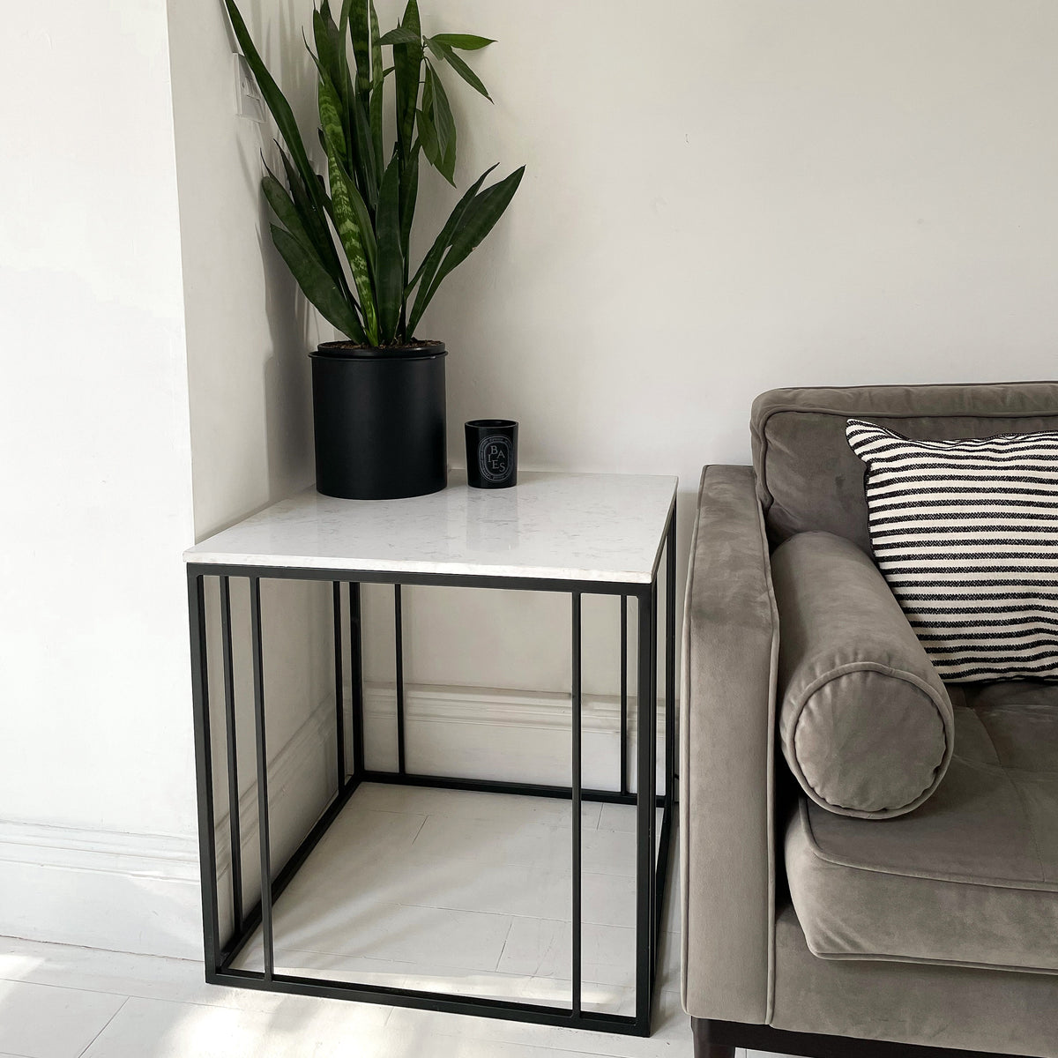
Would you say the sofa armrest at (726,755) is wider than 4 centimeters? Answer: yes
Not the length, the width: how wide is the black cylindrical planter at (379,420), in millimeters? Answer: 193 millimeters
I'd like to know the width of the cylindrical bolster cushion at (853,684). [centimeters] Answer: 15.2 centimeters
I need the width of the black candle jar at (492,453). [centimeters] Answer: 6.8 centimeters
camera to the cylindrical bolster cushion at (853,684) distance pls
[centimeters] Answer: 156.6 centimeters
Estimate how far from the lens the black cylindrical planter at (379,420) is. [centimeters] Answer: 206.1 centimeters
